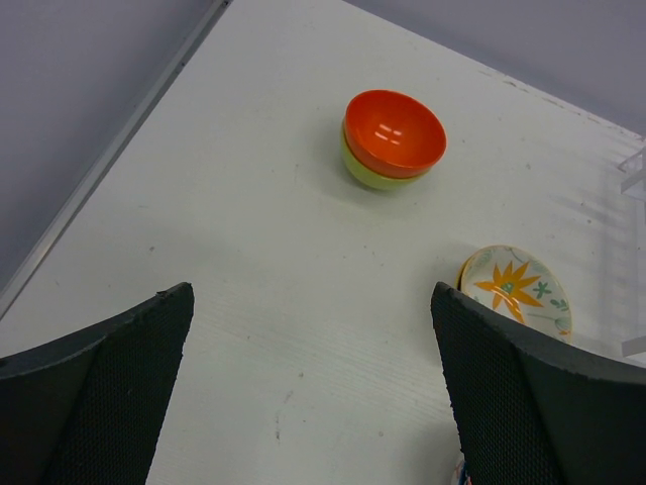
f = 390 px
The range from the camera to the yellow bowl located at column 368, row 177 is 16.5 in.
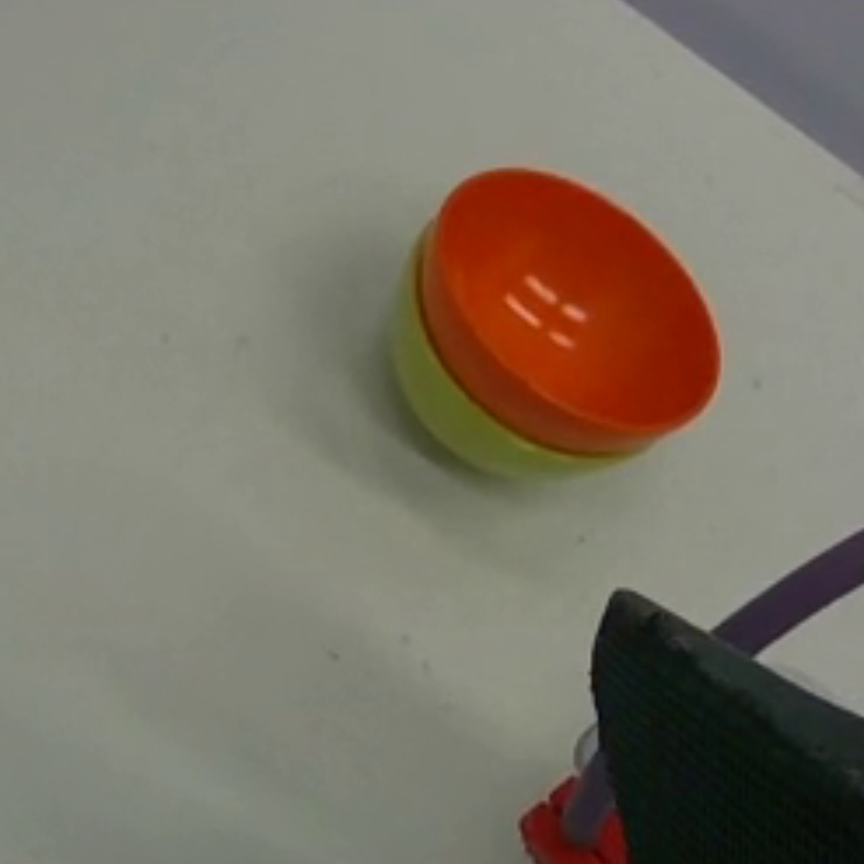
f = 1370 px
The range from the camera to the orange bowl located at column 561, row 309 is 19.8 in.
